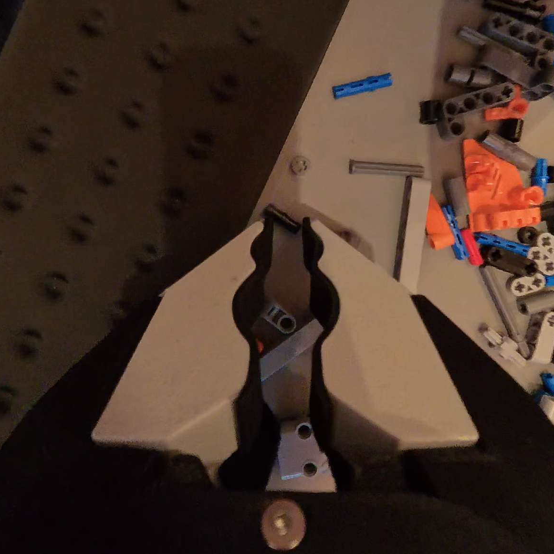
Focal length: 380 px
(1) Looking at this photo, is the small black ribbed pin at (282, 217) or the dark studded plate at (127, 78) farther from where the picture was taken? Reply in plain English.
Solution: Measured from the camera, the farther of the small black ribbed pin at (282, 217) and the dark studded plate at (127, 78) is the small black ribbed pin.
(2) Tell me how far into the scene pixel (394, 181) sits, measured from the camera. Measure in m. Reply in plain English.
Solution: The range from the camera to pixel (394, 181) is 0.158 metres.
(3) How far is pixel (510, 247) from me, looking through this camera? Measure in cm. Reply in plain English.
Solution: The range from the camera to pixel (510, 247) is 16.0 centimetres.
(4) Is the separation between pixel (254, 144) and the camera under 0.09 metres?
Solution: nope
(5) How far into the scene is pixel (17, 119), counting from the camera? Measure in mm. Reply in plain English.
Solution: From the viewpoint of this photo, pixel (17, 119) is 129 millimetres away.
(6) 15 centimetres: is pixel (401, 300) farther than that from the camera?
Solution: nope
